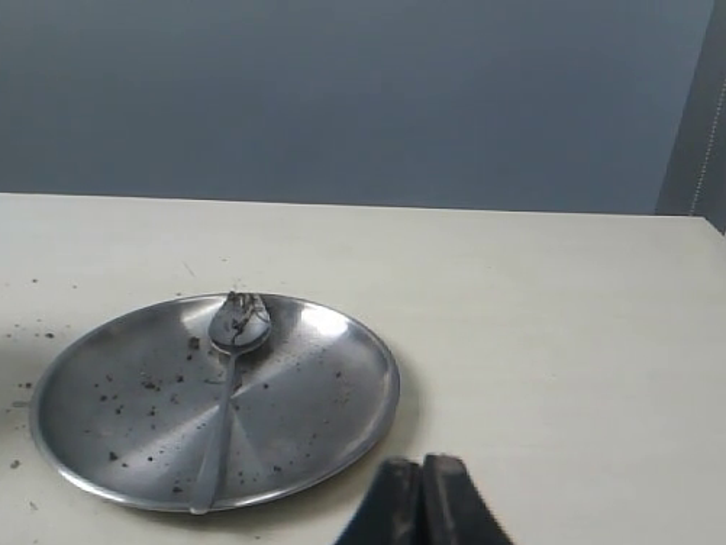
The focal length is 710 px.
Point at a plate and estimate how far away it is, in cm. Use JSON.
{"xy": [312, 400], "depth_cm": 42.6}
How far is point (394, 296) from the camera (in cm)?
54.5
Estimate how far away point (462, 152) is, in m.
0.982
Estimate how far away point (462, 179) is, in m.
1.002
